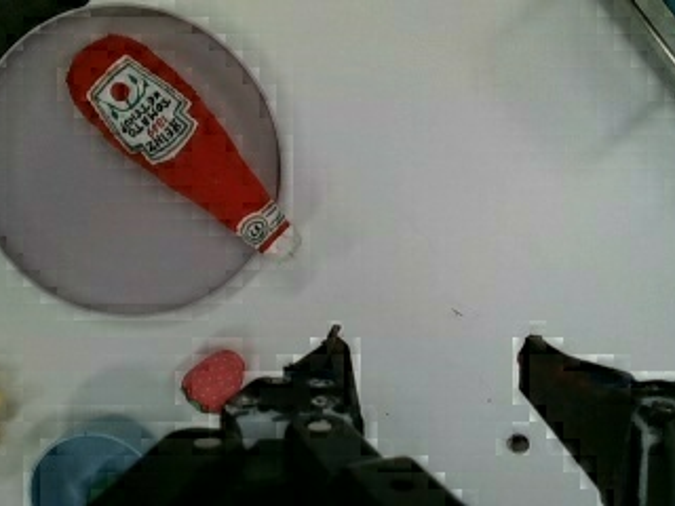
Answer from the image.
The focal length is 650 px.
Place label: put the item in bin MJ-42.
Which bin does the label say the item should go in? Bin MJ-42
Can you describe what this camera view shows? A pale tabletop is seen from above, with a red bottle lying across a round grey plate. A small red strawberry-like object and a blue round container sit near the lower left. The two dark jaws of a gripper reach in from the bottom.
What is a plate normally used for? A plate is normally used for serving and holding food.
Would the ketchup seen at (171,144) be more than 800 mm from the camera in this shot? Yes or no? no
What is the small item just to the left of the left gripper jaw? It is a red object with pale specks that looks like a strawberry.
